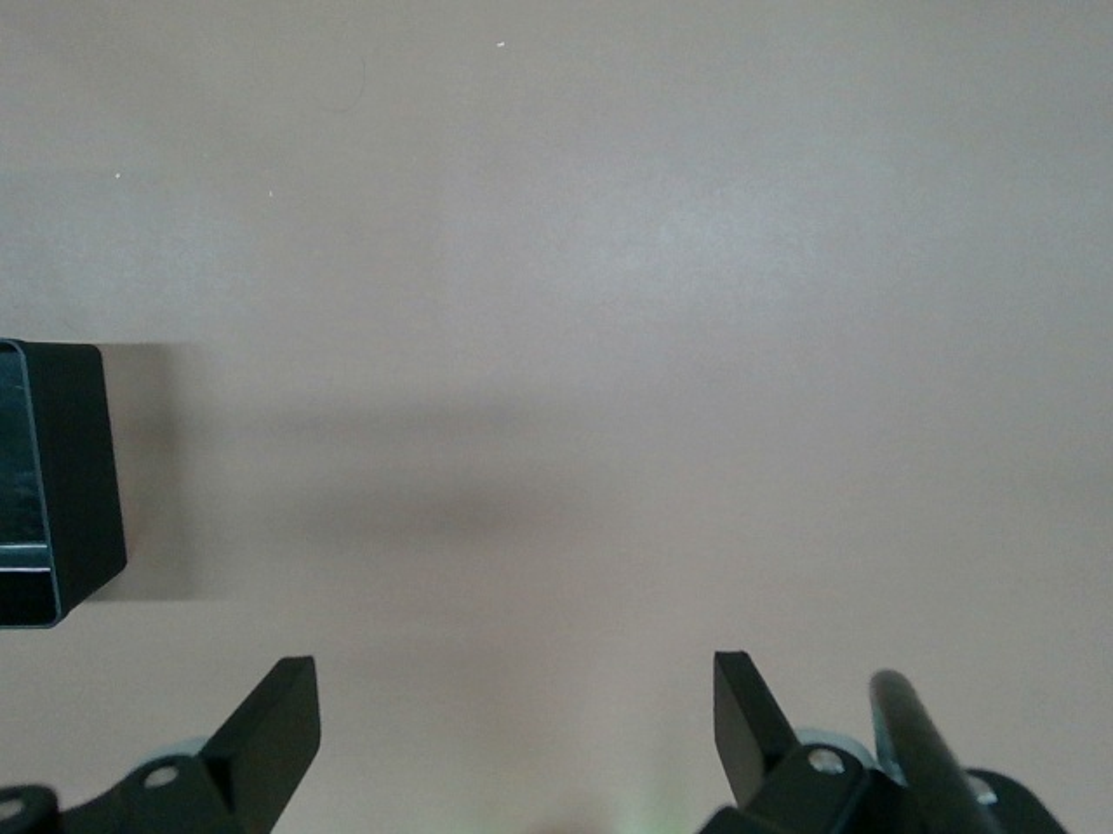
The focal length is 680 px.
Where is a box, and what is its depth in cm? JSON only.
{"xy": [54, 504], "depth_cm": 53.4}
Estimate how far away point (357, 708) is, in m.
0.674
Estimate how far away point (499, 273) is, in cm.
60.2
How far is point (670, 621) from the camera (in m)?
0.653
